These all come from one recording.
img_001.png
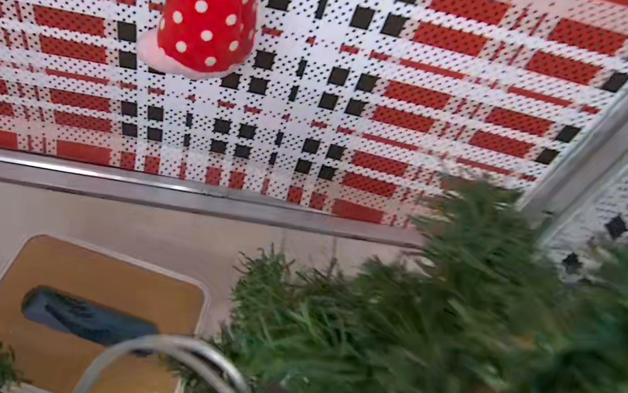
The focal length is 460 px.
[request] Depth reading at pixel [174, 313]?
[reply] 39.6 cm.
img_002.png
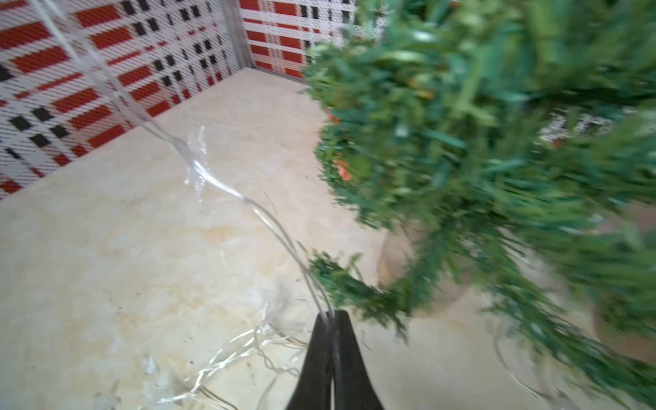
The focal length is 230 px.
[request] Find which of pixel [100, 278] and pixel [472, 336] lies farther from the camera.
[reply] Pixel [100, 278].
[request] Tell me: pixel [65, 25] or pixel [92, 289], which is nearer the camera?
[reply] Pixel [92, 289].
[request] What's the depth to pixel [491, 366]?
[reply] 23.2 cm.
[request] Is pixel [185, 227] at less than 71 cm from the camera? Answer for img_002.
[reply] Yep.
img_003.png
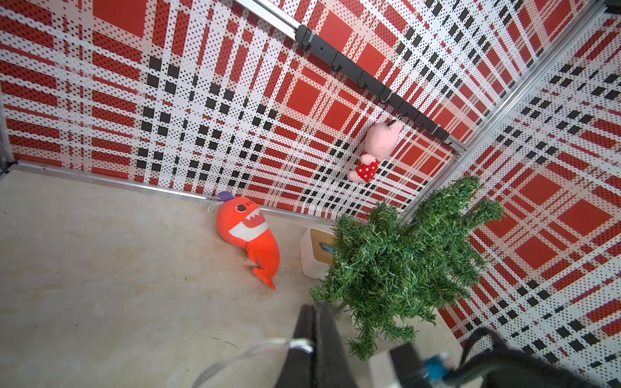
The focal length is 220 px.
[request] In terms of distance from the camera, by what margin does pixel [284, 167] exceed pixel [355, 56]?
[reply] 15.9 cm.
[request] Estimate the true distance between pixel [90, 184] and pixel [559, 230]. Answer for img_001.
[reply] 56.6 cm.
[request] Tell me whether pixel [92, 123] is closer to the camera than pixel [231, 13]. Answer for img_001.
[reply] Nope.
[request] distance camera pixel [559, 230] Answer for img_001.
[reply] 59.8 cm.
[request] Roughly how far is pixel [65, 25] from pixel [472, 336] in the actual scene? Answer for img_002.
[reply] 76.9 cm.
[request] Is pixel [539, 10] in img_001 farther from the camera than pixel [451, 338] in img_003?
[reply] Nope.
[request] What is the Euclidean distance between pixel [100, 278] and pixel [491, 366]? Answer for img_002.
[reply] 46.5 cm.
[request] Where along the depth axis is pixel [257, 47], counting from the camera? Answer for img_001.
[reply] 45.4 cm.
